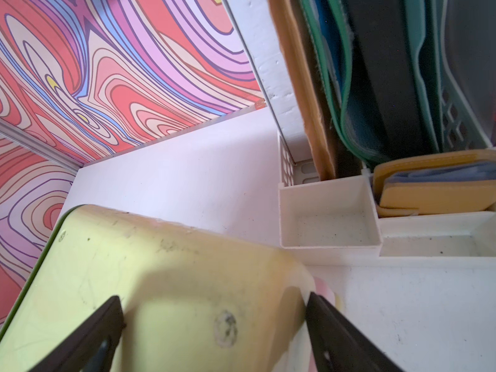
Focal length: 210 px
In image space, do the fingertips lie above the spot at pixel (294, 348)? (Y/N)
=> Y.
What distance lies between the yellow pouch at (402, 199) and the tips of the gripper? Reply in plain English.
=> Straight-line range from the fingertips to the yellow pouch at (402, 199): 178 millimeters.
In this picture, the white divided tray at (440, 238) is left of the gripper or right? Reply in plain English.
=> To center on the white divided tray at (440, 238), the arm must translate right.
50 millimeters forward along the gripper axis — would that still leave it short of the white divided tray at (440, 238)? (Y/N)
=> Y
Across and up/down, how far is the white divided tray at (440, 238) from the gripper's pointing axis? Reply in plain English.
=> In the gripper frame, pointing the fingers straight at the white divided tray at (440, 238) calls for a shift of 221 millimeters right and 48 millimeters down.
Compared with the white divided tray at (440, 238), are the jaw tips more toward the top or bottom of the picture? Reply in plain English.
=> The jaw tips are nearer the bottom of the picture than the white divided tray at (440, 238).
